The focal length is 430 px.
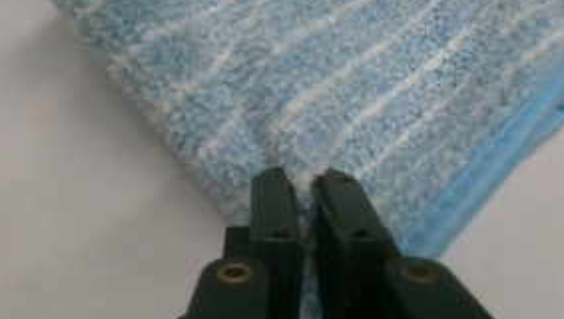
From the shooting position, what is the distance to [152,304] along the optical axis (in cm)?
10.8

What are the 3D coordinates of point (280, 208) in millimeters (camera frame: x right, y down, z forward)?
(-1, 9, 83)

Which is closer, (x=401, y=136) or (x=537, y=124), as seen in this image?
(x=401, y=136)

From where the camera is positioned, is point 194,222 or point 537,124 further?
point 537,124

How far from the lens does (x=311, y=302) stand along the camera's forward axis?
95 mm

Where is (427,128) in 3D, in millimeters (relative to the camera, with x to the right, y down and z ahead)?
(41, -9, 127)

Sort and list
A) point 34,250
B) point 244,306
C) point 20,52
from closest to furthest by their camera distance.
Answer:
1. point 244,306
2. point 34,250
3. point 20,52

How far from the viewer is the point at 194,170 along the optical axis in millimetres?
102

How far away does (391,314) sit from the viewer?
6.5cm

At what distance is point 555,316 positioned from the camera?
0.420 ft

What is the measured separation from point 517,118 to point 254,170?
0.299ft

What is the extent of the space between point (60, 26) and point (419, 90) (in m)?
0.11

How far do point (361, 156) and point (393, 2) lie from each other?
6.7 centimetres

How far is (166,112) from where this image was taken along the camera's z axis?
10.2 cm

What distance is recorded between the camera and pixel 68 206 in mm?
113

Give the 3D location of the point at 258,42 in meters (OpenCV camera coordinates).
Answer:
(-0.007, -0.032, 0.122)

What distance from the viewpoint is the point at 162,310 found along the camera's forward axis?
0.11 meters

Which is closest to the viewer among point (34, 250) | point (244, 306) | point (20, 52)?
point (244, 306)

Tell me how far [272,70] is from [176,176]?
0.132ft

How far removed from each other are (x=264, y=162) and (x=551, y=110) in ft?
0.35

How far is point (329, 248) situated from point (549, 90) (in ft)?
0.38

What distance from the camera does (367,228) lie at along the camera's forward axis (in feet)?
0.25

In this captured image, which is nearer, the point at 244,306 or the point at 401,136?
the point at 244,306
